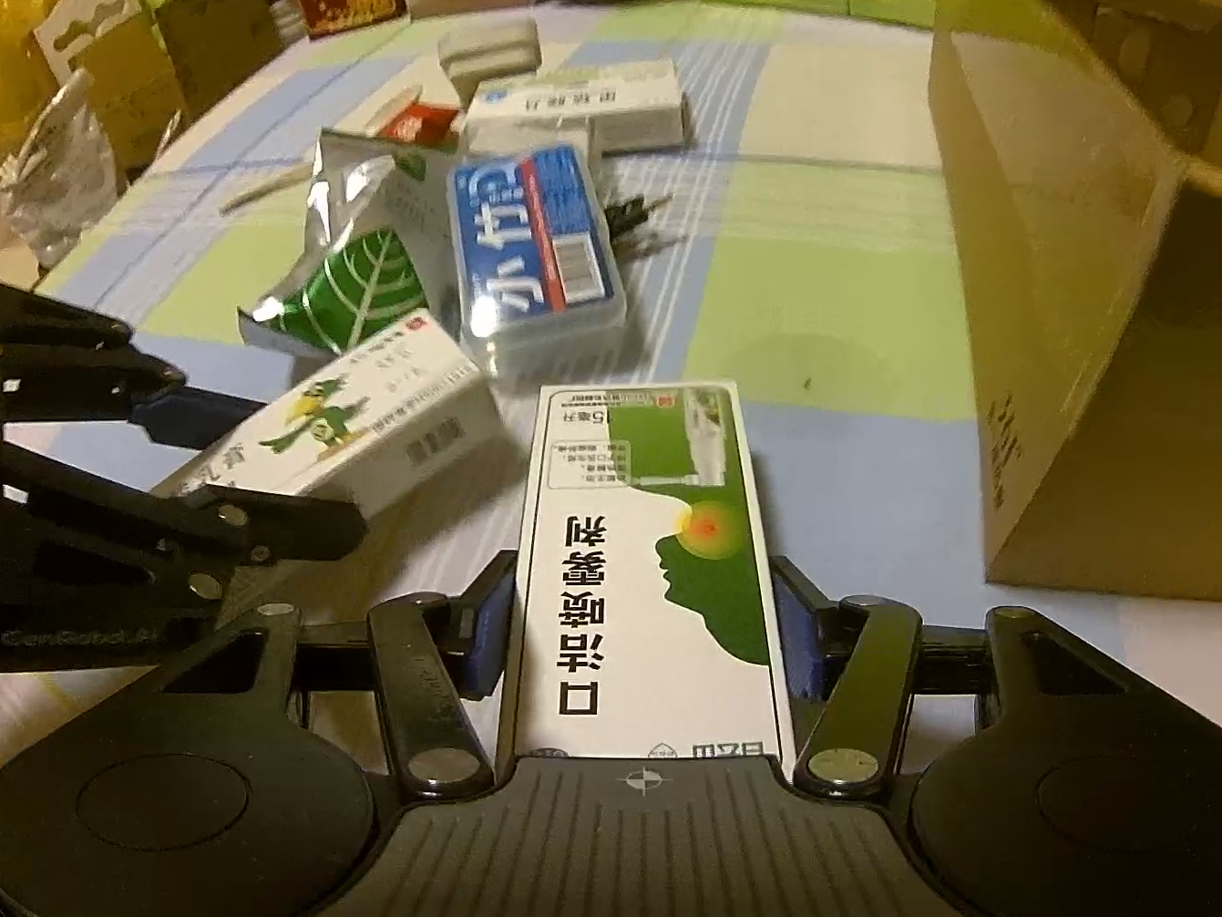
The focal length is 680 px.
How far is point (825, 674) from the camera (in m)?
0.095
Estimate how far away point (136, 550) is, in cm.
10.2
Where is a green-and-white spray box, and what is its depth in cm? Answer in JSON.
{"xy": [650, 569], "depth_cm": 12.8}
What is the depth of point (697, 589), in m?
0.124
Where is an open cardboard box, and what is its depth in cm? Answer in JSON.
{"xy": [1101, 323], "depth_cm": 11.0}
